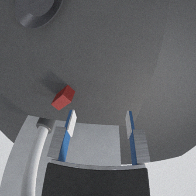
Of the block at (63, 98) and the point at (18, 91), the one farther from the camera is the point at (18, 91).
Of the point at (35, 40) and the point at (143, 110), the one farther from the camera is the point at (143, 110).
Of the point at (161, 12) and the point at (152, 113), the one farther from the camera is the point at (152, 113).
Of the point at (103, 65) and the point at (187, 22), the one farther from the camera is the point at (187, 22).
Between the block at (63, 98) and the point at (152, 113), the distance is 162.2 centimetres.
